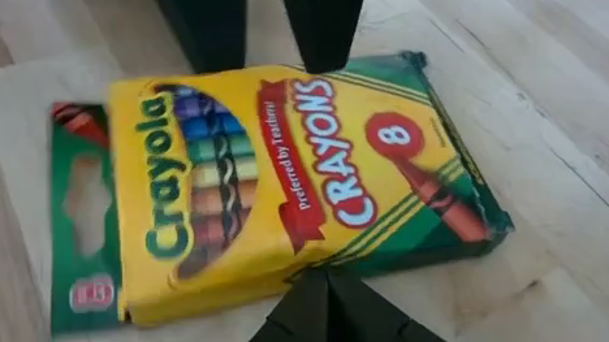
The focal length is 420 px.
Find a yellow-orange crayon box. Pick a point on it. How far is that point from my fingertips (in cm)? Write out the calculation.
Where the fingertips would meet: pixel (326, 282), depth ~ 11.0 cm
Yellow-orange crayon box: pixel (290, 171), depth ~ 10.7 cm
Forward = object depth - fingertip depth = 10.7 - 11.0 = -0.3 cm
Right of the fingertips ~ -0.9 cm
Down from the fingertips ~ -2.9 cm
Distance = sqrt(forward**2 + right**2 + down**2) = sqrt((-0.3)**2 + (-0.9)**2 + (-2.9)**2) = 3.1 cm
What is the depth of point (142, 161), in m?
0.104
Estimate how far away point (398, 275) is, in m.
0.113
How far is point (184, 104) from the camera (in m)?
0.113
